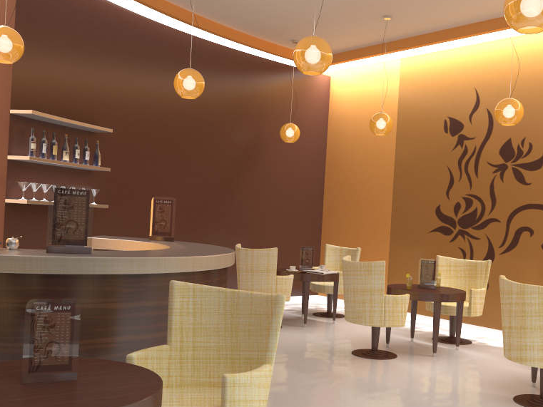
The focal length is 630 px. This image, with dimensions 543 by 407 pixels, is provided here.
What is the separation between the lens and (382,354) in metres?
6.48

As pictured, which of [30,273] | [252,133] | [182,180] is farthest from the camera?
[252,133]

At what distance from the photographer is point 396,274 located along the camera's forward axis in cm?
932

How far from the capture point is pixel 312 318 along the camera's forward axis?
8.76 meters

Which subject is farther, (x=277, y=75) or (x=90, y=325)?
(x=277, y=75)

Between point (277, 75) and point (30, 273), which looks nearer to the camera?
point (30, 273)

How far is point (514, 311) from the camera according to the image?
4865mm

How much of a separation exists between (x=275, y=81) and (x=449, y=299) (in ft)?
15.7

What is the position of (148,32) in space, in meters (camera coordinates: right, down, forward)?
(-1.56, -2.16, 8.17)

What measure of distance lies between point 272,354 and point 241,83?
689 cm

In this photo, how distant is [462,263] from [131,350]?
5.15 meters

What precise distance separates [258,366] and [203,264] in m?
1.20

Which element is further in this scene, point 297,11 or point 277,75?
point 277,75

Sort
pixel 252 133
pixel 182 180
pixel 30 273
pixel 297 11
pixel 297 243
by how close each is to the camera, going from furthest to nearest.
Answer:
pixel 297 243 > pixel 252 133 > pixel 182 180 > pixel 297 11 > pixel 30 273

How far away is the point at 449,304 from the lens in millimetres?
7443

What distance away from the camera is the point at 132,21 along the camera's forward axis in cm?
794

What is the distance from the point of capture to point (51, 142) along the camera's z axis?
6.70m

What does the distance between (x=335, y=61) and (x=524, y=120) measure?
3285 mm

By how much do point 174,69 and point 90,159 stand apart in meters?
1.88

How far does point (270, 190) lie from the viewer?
32.5 ft

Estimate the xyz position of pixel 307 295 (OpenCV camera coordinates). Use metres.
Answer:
(0.45, 1.17, 8.01)

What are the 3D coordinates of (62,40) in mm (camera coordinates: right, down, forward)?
(-2235, -1748, 6972)

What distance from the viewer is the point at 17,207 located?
21.2 feet
